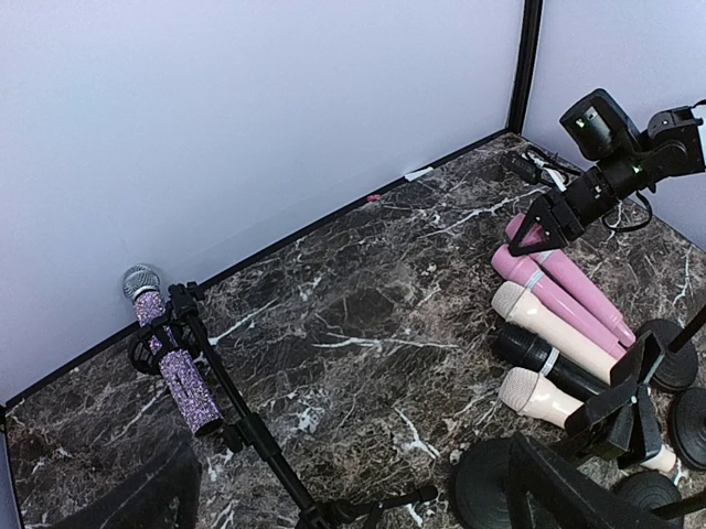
> Which would be the incorrect pick if the instruction was 'take the one on the left in this view', the glittery purple microphone at (190, 391) or the pink microphone at (555, 261)?
The pink microphone.
> If this photo were mirrored by mistake, on which side of the pink microphone at (555, 261) would the glittery purple microphone at (190, 391) appear, right or left?
Right.
